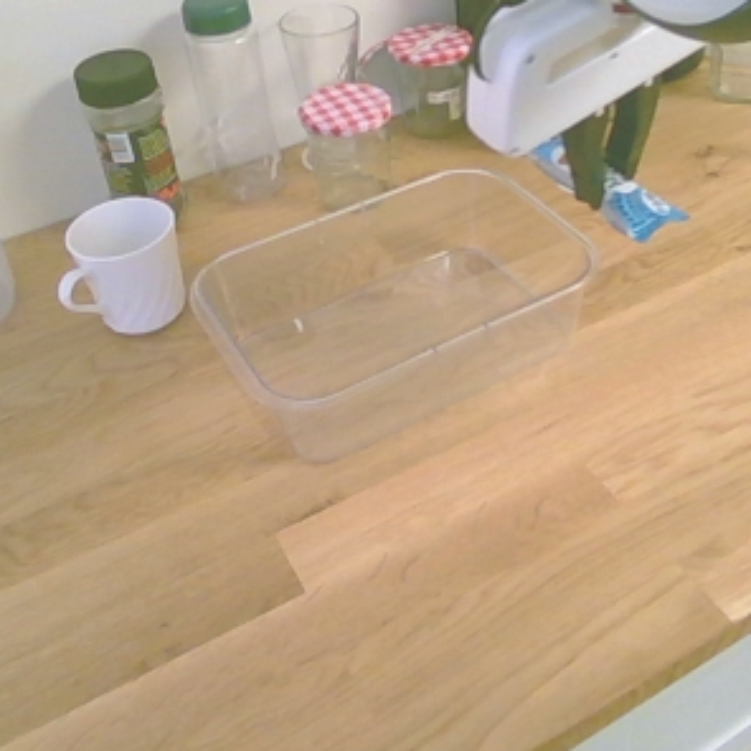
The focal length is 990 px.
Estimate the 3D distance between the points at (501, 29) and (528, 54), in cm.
1.9
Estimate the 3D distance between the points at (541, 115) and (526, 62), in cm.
4.2
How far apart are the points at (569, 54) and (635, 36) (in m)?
0.05
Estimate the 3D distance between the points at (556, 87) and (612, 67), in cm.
4.3
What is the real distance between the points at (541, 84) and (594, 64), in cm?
3.9
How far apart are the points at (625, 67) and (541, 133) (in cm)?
6.4
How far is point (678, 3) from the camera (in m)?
0.37
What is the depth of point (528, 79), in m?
0.51
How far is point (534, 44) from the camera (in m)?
0.50
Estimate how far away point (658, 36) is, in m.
0.56
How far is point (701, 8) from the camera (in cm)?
36.5
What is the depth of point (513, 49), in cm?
50.1
